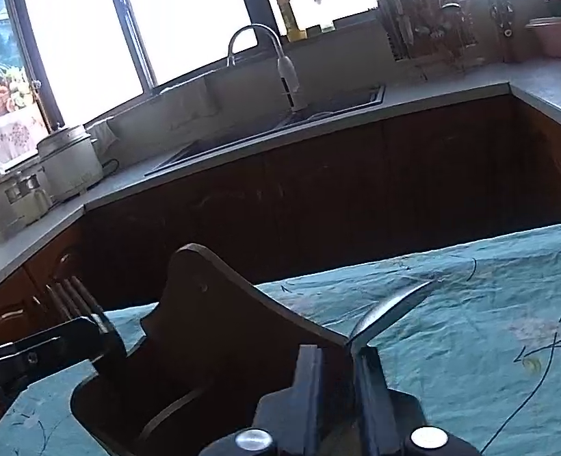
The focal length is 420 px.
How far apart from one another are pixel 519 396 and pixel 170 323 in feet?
0.746

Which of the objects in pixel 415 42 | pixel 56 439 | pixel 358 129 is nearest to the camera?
pixel 56 439

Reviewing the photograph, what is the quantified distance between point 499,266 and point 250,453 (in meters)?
0.360

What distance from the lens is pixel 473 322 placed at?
0.316 m

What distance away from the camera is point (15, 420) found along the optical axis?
1.363 ft

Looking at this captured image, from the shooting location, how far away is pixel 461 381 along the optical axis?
27.0 cm

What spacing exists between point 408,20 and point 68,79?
1801 mm

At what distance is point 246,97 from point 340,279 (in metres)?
1.348

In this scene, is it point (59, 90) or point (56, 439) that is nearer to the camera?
point (56, 439)

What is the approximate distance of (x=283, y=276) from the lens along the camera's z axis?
4.369 ft

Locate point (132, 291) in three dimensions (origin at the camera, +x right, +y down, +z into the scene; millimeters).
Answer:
(-564, 231, 1515)

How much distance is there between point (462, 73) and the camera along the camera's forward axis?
3.883 feet

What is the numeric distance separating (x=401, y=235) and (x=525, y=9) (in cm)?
92.1

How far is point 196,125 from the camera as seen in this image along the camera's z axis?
1760 mm

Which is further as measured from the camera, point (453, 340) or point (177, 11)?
point (177, 11)

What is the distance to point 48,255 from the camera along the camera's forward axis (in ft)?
4.065

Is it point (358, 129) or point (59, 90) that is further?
point (59, 90)

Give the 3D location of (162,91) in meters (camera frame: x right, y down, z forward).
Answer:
(-0.535, -0.606, 1.764)

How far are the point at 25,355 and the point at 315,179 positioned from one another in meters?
1.063

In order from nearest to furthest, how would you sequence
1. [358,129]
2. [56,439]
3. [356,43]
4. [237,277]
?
[237,277] → [56,439] → [358,129] → [356,43]

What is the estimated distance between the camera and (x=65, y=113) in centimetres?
213.1

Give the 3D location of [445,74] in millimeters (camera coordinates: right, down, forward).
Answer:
(526, -510, 1244)

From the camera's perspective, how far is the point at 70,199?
5.453 ft
